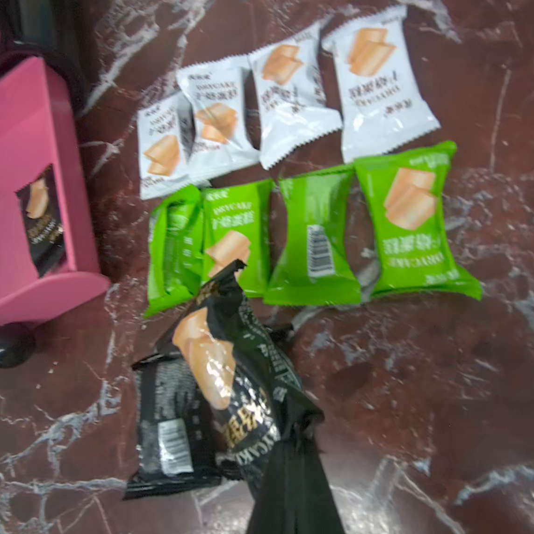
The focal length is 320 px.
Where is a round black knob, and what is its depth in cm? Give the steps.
Pixel: (10, 343)
Endpoints: (1, 326), (14, 366)
Span in the image = √((14 − 1)² + (366 − 326)²) = 42 px
Actual span ≈ 2.8 cm
Distance from the camera = focal length × actual span / span in the image = 320 × 2.8 / 42 = 21.3 cm
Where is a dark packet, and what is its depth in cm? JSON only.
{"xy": [38, 197], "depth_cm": 24.8}
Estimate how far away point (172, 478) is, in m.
0.167
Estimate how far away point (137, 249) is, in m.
0.242
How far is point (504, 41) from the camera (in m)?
0.189
